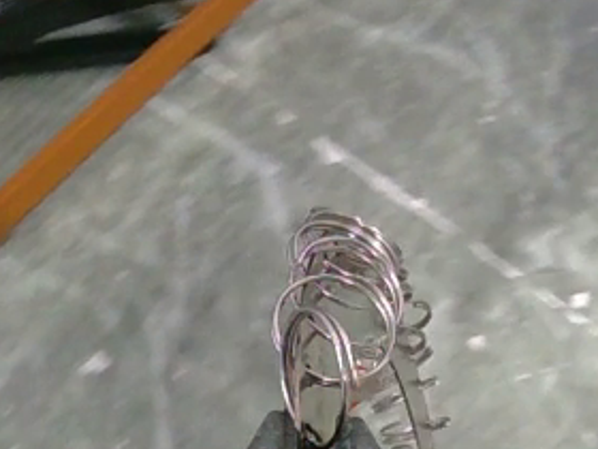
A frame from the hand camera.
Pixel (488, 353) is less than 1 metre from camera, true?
yes
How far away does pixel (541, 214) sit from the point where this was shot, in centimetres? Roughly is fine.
46 centimetres
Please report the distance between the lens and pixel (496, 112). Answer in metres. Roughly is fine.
0.49 metres
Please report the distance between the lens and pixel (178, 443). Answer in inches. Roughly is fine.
17 inches
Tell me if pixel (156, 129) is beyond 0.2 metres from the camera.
yes
